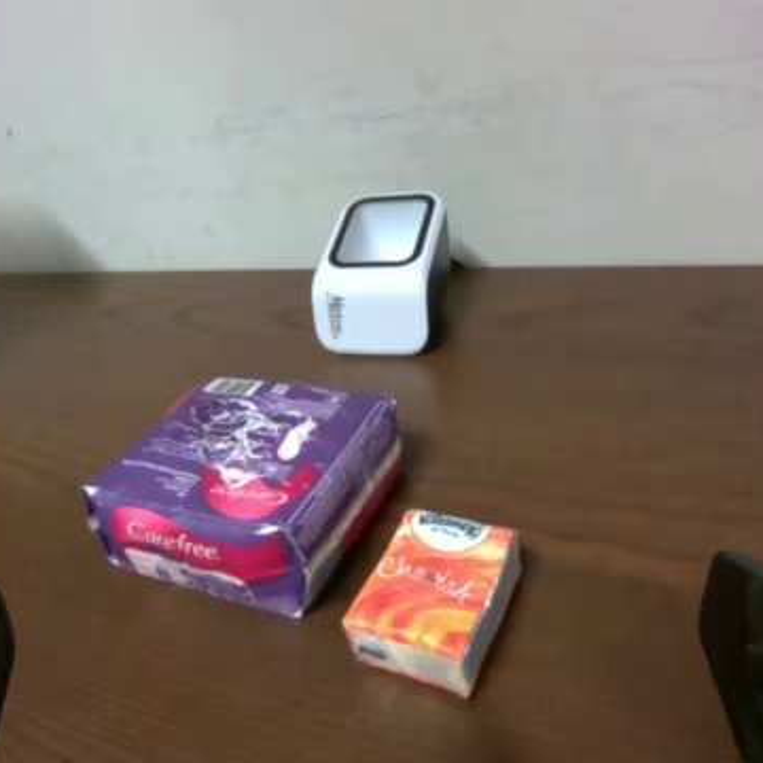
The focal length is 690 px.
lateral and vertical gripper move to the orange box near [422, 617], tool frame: 1.3 in right, 5.0 in down
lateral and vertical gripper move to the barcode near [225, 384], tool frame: 2.7 in left, 3.8 in down
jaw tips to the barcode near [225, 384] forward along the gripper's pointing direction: 11.4 in
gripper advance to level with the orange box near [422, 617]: 5.3 in
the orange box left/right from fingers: 1.3 in right
